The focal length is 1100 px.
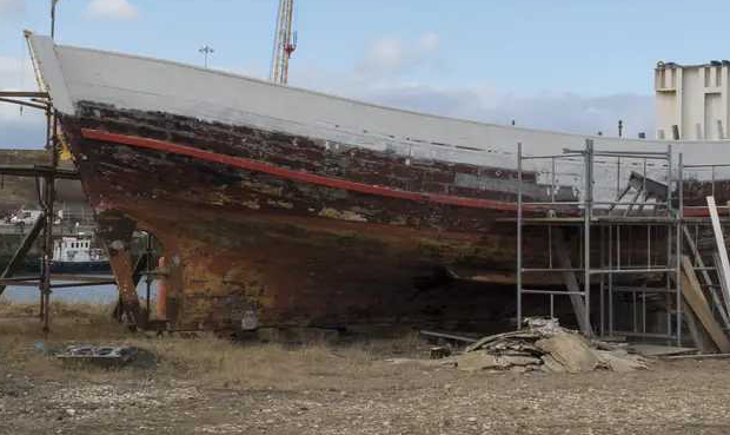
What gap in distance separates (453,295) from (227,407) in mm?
5536

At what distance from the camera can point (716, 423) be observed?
25.7 feet

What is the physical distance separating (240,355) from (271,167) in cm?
205

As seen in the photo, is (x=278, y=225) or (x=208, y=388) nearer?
(x=208, y=388)

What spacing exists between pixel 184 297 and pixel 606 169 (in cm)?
557

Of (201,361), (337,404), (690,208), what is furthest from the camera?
(690,208)

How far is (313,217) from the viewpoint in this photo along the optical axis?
1195 centimetres

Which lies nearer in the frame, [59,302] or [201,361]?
[201,361]

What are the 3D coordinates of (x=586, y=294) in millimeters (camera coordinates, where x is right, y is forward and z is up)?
(2364, 11721, -815)

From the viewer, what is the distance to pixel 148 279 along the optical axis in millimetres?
12925

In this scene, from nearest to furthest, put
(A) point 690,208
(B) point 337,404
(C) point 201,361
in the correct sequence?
(B) point 337,404, (C) point 201,361, (A) point 690,208

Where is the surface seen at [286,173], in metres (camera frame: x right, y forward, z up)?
(-0.84, 11.77, 0.47)

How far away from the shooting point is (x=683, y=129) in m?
22.7

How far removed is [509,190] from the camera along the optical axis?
13.1 meters

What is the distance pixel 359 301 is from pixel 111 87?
376 cm

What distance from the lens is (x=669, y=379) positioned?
10114 millimetres

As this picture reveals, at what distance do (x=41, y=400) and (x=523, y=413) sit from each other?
3702 millimetres

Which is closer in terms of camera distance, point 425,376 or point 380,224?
point 425,376

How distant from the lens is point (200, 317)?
38.5 ft

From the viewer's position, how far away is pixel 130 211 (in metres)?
11.5

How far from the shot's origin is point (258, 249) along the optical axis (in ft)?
39.3

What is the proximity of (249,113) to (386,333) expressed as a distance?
322cm

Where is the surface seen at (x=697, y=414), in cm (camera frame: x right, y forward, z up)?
(247, 820, -146)
